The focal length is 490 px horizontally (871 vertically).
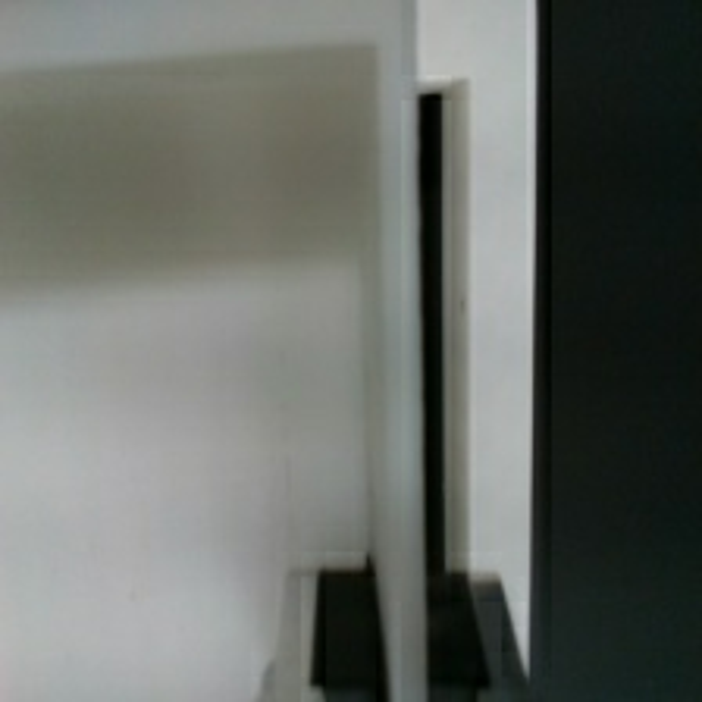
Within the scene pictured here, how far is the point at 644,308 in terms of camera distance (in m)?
0.185

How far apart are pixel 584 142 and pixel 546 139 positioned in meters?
0.014

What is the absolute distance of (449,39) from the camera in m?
0.140

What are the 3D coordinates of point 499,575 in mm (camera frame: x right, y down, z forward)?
(46, 41, 158)

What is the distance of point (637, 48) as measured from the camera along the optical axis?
0.175 meters

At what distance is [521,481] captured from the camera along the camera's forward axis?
0.510 ft

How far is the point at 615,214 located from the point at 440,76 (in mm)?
82

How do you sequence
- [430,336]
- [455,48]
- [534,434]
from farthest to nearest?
[534,434]
[430,336]
[455,48]

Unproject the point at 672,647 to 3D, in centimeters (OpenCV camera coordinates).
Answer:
(12.9, 6.9, 20.2)

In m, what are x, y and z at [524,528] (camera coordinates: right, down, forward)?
(0.053, 0.033, 0.157)

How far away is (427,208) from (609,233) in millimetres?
73

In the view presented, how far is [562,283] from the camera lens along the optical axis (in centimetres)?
18.0

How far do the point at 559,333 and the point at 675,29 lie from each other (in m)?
0.072

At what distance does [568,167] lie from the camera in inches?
6.93

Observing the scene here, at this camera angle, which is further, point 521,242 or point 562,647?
point 562,647

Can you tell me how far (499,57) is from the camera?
141 mm

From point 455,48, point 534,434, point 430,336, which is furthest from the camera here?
point 534,434

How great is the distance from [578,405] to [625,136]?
0.057 m

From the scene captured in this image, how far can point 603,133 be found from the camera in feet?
0.578

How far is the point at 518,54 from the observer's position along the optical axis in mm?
142

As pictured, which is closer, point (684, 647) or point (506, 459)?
point (506, 459)

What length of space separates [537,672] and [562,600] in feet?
0.062
